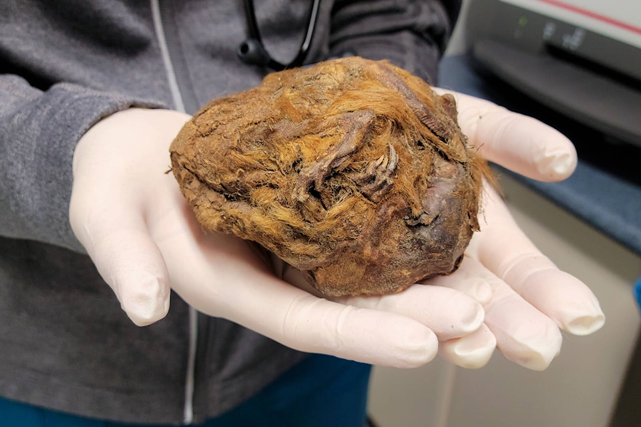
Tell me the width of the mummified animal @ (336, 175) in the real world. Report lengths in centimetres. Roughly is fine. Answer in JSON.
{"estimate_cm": 14}
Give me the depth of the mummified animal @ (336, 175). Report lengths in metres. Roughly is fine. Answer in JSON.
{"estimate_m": 0.32}
